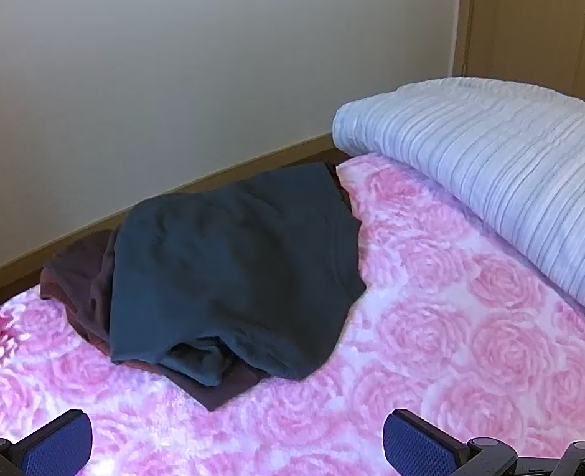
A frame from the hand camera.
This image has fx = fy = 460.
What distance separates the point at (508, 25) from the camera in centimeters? 154.4
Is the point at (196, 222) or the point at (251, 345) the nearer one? point at (251, 345)
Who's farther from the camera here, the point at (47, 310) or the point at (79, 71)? point at (79, 71)
